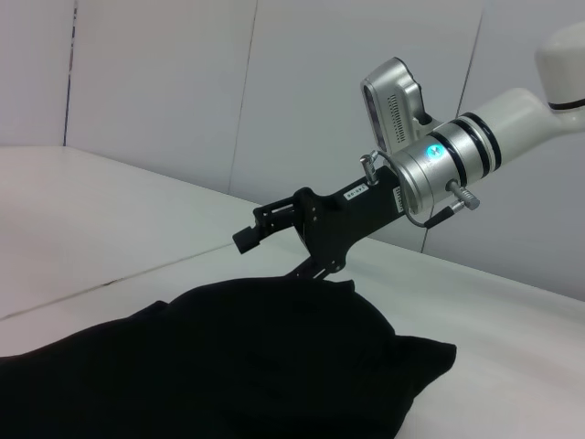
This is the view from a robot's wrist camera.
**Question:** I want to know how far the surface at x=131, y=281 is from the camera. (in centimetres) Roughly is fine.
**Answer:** Approximately 57 cm.

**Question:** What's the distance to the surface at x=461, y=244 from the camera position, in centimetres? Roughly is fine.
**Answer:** Estimated at 87 cm.

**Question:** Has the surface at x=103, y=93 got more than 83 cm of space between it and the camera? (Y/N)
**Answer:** Y.

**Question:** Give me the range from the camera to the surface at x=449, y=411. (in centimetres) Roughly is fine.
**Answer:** Roughly 43 cm from the viewpoint.

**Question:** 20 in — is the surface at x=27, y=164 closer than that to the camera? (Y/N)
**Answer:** N.

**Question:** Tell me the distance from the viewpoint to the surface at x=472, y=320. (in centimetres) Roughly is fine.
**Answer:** It's 63 cm away.

